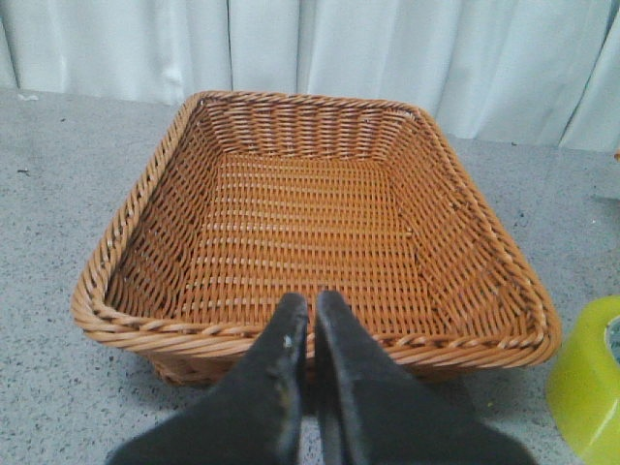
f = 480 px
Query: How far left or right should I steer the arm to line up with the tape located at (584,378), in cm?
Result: 14 centimetres right
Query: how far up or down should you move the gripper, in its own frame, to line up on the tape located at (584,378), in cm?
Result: 10 centimetres down
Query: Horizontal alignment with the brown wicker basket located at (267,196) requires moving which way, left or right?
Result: Left
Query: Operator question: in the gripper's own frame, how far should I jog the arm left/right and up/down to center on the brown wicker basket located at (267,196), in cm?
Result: 3 centimetres left / 6 centimetres down
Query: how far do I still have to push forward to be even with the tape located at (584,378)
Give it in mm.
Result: 105 millimetres
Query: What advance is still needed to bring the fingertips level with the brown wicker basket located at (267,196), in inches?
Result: 12 inches
